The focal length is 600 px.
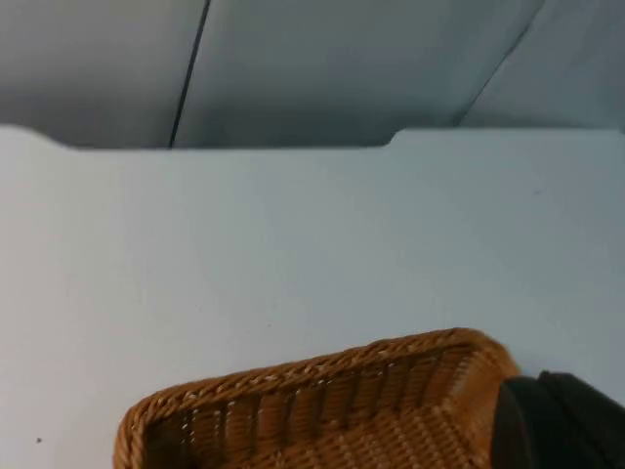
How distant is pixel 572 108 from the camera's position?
0.91 meters

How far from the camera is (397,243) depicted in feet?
1.94

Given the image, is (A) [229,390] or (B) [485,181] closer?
(A) [229,390]

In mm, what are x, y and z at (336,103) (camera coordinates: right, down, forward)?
(23, -165, 695)

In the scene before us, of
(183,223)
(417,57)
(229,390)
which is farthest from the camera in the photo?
(417,57)

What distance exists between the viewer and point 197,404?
0.35 meters

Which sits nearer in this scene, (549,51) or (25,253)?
(25,253)

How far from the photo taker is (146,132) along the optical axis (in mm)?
605

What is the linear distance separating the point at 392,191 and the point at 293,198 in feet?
0.40

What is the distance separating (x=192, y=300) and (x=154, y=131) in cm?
22.4

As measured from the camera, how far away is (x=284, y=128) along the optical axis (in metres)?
0.69

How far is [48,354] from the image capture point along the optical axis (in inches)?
15.65

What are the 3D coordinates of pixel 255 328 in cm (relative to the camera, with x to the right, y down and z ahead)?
(-4.8, 6.5, 46.8)

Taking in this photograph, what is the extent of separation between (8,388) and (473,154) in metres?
0.57

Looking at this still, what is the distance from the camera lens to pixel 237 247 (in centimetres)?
51.3

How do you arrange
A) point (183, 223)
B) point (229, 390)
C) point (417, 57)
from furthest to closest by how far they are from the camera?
point (417, 57) > point (183, 223) > point (229, 390)

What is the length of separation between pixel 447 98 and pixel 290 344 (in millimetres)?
449

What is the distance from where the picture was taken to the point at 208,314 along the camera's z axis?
1.512 feet

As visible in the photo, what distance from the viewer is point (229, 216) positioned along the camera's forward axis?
20.98 inches

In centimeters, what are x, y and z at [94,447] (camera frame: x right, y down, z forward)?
(-13.6, 12.4, 37.0)

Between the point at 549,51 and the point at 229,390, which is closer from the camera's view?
the point at 229,390

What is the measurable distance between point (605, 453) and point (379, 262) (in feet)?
1.57

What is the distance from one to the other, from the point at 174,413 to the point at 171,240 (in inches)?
7.11
